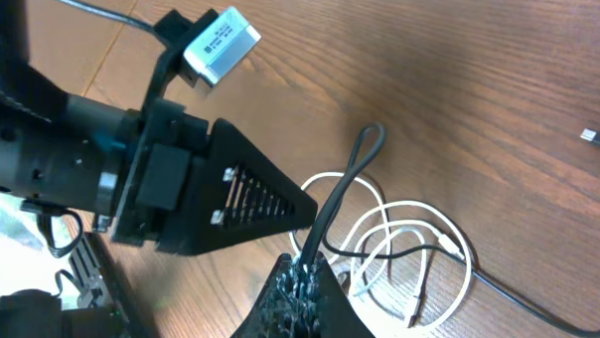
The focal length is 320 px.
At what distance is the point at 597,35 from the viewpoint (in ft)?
0.846

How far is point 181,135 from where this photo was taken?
0.156 m

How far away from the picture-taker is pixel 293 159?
0.380 m

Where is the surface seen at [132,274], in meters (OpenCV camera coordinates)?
(-0.253, 0.160, 0.478)

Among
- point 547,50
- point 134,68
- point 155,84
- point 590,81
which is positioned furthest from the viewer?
point 134,68

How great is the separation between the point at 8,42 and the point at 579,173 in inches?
13.37

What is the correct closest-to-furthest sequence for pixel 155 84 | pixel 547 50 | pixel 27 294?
1. pixel 155 84
2. pixel 547 50
3. pixel 27 294

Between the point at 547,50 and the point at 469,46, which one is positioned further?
the point at 469,46

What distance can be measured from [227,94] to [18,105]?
14.04 inches

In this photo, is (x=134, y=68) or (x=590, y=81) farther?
(x=134, y=68)

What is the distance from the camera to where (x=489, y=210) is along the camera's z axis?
0.262m

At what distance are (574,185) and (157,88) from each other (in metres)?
0.288

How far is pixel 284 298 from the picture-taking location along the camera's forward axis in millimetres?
69

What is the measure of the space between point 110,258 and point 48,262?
19.92 inches

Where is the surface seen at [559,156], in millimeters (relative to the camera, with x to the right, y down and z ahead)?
(198, -9, 248)

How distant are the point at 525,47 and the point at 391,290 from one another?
242 millimetres

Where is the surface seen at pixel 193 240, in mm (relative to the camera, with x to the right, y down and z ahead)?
(-48, 32, 145)

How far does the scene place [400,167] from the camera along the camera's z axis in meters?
0.310

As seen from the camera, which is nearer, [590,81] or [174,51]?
[174,51]

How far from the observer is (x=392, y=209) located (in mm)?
304

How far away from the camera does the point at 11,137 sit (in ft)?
0.428

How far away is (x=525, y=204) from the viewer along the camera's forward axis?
25.1cm

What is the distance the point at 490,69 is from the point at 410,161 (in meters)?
0.107
